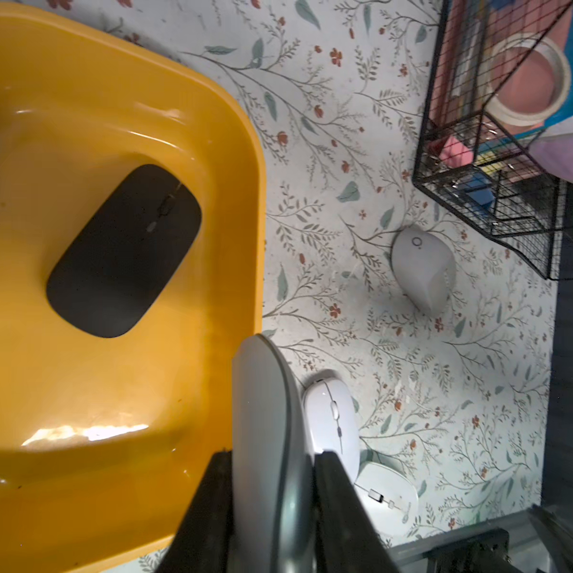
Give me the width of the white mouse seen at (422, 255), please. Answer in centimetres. Approximately 7.9 centimetres.
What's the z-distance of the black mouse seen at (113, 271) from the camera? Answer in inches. Approximately 7.6 inches.
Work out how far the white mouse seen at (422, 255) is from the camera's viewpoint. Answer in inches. Approximately 13.7 inches.
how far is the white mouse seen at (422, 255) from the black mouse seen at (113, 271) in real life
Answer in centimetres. Approximately 30.2 centimetres.
